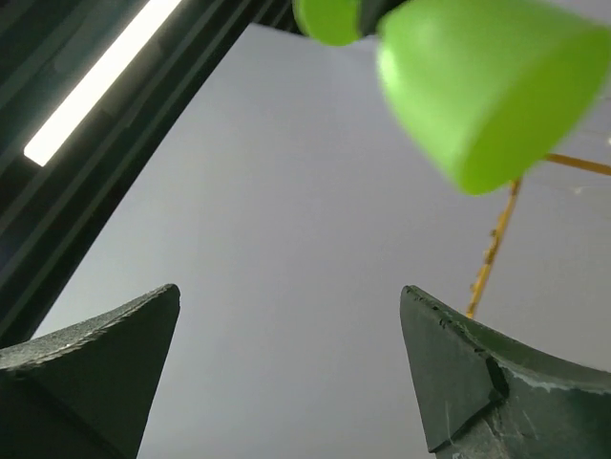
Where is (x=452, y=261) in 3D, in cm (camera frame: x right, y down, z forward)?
(30.0, 6.0, 77.9)

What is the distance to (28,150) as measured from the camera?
4.966 feet

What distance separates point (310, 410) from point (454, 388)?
2.294 feet

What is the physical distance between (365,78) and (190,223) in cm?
59.0

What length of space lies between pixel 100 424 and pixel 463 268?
30.46 inches

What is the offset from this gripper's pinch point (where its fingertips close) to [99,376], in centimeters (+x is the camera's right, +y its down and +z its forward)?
(-4.5, 1.1, -5.6)

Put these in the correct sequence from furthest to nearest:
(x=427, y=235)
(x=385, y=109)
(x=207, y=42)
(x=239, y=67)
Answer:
(x=207, y=42)
(x=239, y=67)
(x=385, y=109)
(x=427, y=235)

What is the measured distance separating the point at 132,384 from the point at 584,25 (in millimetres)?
200

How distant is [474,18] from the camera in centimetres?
15.5

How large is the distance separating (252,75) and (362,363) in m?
0.822

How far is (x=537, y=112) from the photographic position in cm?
15.9

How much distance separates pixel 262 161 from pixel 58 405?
0.889 m

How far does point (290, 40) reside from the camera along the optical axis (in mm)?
1087

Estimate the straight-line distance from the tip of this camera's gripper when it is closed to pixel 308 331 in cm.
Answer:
65.4

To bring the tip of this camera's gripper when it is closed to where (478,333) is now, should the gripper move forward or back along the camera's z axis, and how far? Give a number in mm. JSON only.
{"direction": "back", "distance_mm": 52}

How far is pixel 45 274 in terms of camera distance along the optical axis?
1.775 m

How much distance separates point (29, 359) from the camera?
76 mm

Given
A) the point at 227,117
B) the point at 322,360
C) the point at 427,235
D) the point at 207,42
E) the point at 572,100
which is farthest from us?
the point at 207,42

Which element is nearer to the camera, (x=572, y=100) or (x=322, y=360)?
(x=572, y=100)

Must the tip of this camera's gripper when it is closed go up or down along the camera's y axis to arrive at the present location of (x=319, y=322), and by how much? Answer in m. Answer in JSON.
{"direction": "down", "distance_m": 0.163}

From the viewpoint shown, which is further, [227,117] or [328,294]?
[227,117]

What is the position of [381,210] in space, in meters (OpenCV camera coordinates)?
(0.161, -0.050, 0.845)

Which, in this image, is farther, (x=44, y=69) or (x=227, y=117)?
(x=44, y=69)

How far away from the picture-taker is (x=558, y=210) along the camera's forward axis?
782mm

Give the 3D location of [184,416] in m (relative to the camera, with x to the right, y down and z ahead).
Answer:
(-0.257, 0.374, 0.752)

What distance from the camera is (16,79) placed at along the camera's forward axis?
4.709ft

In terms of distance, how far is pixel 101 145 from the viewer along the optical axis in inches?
73.09
